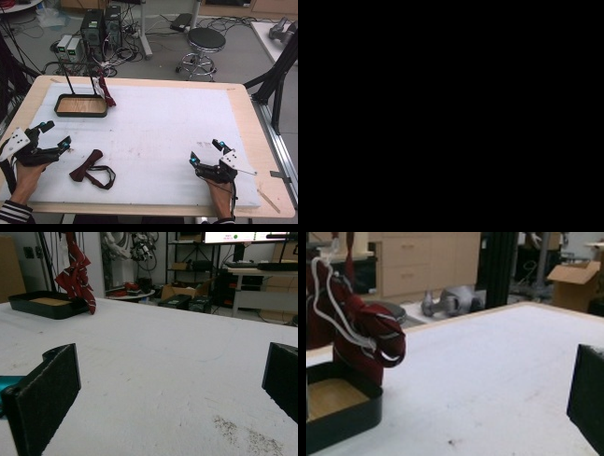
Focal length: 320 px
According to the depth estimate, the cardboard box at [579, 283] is two hundred twenty-one centimetres from the camera.
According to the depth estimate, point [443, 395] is thirty-six centimetres from the camera.
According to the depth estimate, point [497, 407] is thirty-five centimetres from the camera.
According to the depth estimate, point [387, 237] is two hundred seventy-eight centimetres from the camera.
